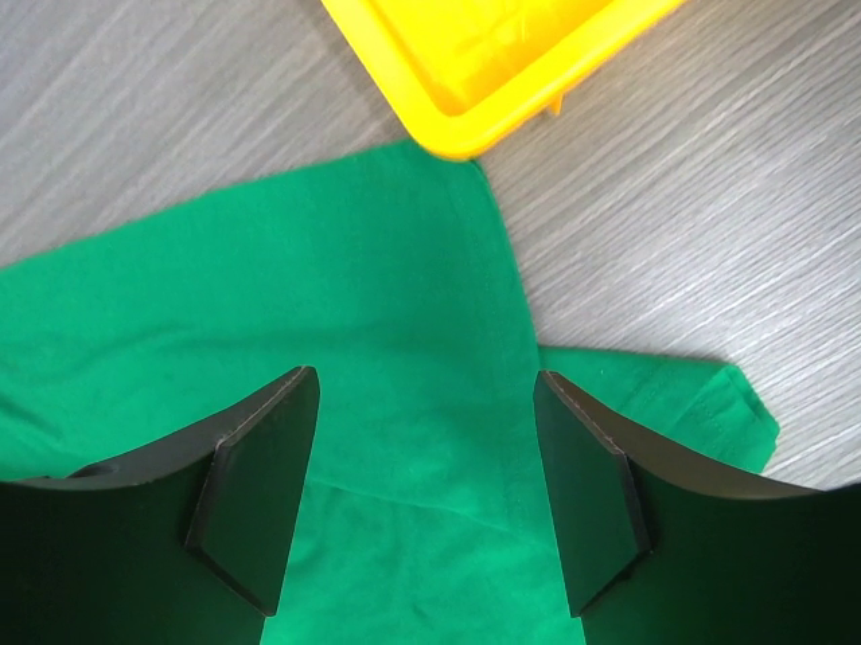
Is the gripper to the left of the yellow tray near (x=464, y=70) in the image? Yes.
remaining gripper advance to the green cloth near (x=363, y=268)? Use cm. ~9.5 cm.
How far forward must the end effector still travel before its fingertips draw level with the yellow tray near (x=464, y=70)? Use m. ~0.147 m.
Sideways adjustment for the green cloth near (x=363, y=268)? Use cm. Left: 3.0 cm.
